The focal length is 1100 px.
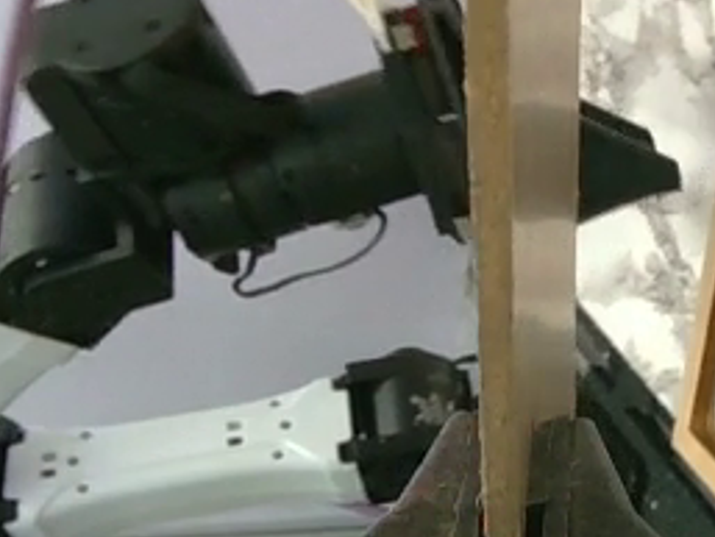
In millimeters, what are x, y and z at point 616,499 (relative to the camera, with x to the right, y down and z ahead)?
(25, 22, 102)

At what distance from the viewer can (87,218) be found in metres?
0.470

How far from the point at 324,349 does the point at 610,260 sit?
0.377 m

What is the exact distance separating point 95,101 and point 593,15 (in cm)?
37.4

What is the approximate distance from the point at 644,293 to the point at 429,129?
0.221 meters

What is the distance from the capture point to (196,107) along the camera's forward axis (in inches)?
16.77

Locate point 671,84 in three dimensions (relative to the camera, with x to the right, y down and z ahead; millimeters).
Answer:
(169, -100, 573)

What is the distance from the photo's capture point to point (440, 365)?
2.202 feet

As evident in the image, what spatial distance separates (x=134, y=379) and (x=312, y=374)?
0.481ft

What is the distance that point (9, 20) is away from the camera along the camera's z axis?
0.846 meters

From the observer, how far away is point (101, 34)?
41.9cm

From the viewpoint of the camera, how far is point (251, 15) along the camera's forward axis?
0.864 m

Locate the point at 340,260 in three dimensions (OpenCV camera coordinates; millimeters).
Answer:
(-11, -7, 950)

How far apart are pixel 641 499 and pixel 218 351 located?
18.15 inches

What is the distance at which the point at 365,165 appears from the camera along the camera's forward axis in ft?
1.484

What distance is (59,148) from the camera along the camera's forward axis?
49.1 centimetres

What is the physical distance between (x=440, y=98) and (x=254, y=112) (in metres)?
0.073

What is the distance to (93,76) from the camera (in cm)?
41.2
